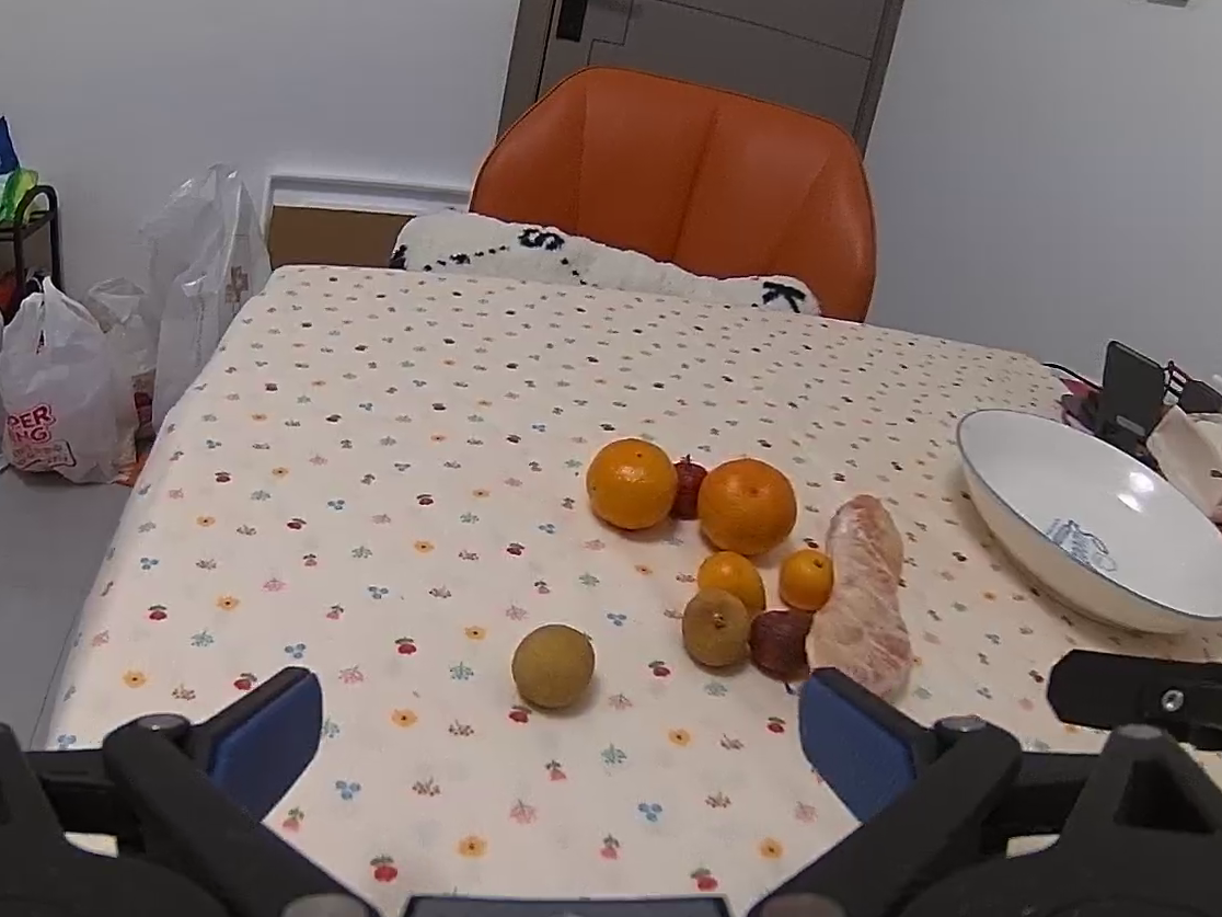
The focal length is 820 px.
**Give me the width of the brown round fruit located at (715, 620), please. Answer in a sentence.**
The brown round fruit located at (715, 620) has a width of 2.4 cm.

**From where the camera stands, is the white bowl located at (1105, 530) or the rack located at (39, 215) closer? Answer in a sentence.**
Of the white bowl located at (1105, 530) and the rack located at (39, 215), the one in front from the camera's view is the white bowl.

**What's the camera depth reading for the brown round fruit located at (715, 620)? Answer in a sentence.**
Relative to the camera, the brown round fruit located at (715, 620) sits at a depth of 28.1 cm.

